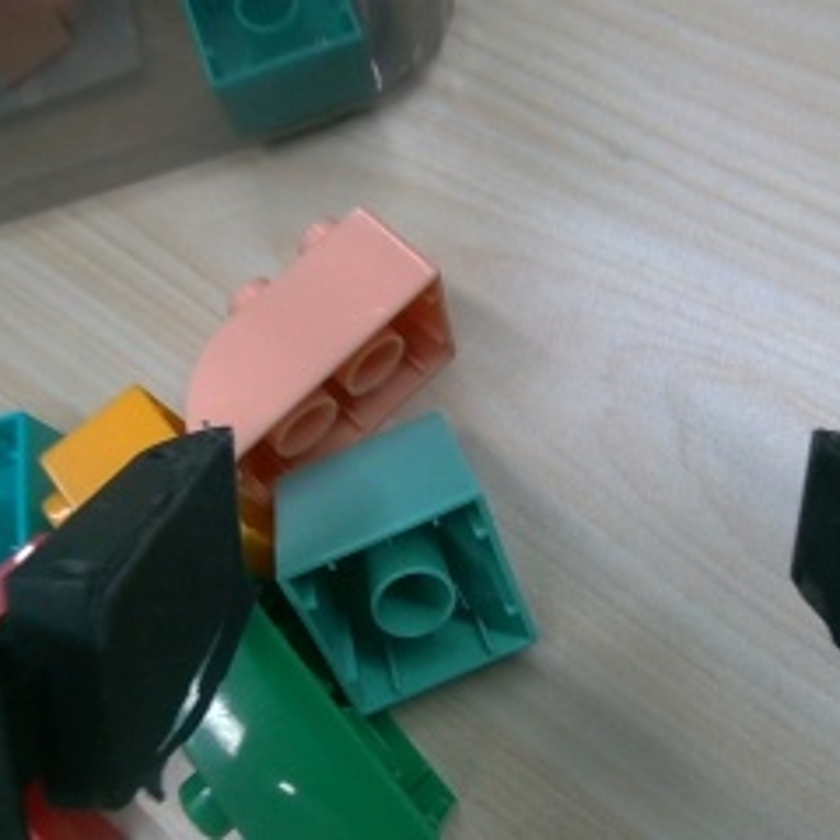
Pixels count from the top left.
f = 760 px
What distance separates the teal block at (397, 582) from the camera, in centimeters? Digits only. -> 12.1
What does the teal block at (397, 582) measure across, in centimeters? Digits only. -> 3.1
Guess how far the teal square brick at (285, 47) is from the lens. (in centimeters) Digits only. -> 14.8
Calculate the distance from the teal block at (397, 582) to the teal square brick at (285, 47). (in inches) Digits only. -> 4.1
